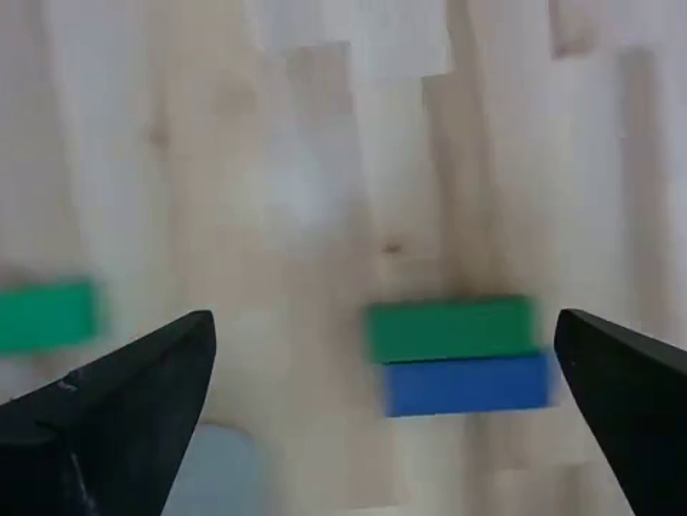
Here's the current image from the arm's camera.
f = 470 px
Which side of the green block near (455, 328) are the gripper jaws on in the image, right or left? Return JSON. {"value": "left"}
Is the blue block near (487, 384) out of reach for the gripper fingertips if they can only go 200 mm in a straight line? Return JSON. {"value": false}
